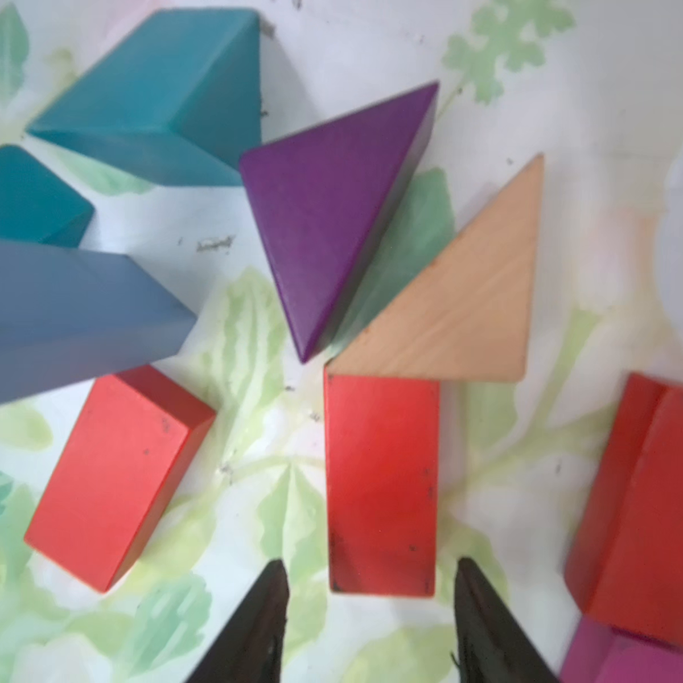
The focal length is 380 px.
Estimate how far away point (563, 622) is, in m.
0.12
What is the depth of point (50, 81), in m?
0.11
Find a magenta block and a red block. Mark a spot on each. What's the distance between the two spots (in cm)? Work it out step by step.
Magenta block: pixel (609, 655), depth ~ 10.0 cm
Red block: pixel (142, 423), depth ~ 10.5 cm
Offset across the image ~ 13.7 cm
Depth offset = 10.5 - 10.0 = 0.5 cm
Distance = sqrt(offset across the image**2 + depth offset**2) = sqrt(13.7**2 + 0.5**2) = 13.7 cm
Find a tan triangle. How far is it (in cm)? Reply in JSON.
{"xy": [449, 330], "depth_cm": 7.9}
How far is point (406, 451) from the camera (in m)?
0.10
